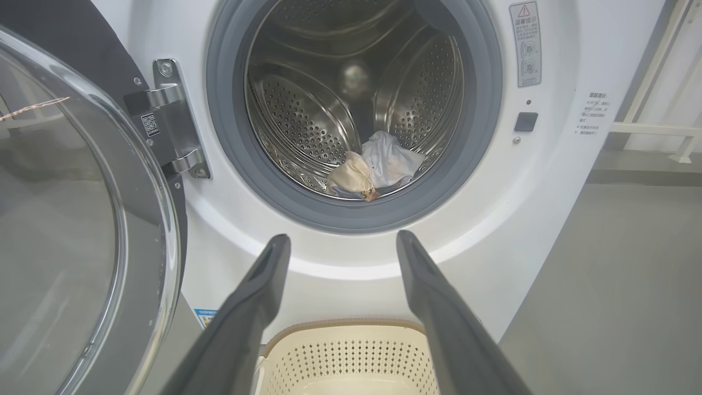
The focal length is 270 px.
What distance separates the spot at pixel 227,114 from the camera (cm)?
29.6
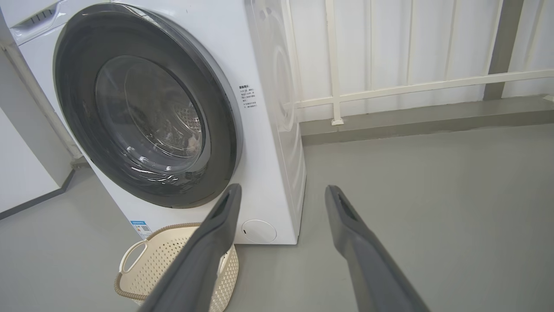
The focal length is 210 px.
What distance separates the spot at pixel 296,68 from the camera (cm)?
113.3
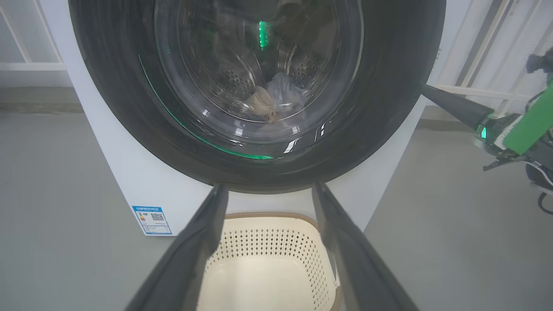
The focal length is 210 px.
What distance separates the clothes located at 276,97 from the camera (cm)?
40.0
